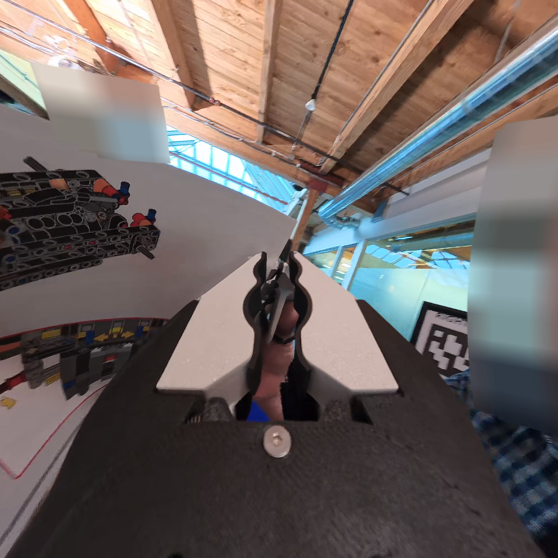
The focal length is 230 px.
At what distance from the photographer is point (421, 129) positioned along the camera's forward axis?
2.007 m

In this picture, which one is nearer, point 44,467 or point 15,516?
point 15,516

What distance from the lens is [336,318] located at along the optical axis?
0.281 feet

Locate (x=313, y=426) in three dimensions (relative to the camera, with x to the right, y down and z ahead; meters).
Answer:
(0.008, 0.032, 0.051)

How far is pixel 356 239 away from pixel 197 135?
3569 millimetres

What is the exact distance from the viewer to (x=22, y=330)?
117mm

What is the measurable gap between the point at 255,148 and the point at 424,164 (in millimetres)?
2697

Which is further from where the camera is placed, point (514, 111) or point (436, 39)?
point (514, 111)

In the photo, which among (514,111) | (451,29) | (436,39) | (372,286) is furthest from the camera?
(372,286)

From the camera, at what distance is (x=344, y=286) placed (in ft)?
14.847

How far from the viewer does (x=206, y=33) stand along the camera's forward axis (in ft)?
8.969

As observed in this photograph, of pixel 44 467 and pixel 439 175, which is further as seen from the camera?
pixel 439 175

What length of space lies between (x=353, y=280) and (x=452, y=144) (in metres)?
2.424

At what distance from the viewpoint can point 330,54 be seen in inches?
92.56

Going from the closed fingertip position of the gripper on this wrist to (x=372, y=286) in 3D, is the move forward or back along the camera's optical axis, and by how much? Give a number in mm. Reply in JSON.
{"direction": "forward", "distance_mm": 3624}

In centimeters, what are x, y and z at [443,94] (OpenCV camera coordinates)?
(167.7, -189.1, 239.3)

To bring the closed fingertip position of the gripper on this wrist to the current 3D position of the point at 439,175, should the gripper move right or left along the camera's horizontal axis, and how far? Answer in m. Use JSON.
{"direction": "right", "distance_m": 2.123}

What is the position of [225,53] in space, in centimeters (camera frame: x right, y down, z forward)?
(-67.3, -281.1, 292.3)

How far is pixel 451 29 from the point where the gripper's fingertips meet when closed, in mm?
2958

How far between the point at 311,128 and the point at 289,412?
426.3cm

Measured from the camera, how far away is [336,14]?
81.76 inches

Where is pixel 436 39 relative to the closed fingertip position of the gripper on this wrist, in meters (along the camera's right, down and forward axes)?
(1.164, -1.762, 1.583)

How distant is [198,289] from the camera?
14.6 cm

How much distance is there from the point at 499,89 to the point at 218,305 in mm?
2146

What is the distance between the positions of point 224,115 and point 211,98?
104.5 centimetres

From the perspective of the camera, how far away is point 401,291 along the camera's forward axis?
3072mm

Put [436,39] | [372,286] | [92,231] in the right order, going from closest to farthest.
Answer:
[92,231], [436,39], [372,286]
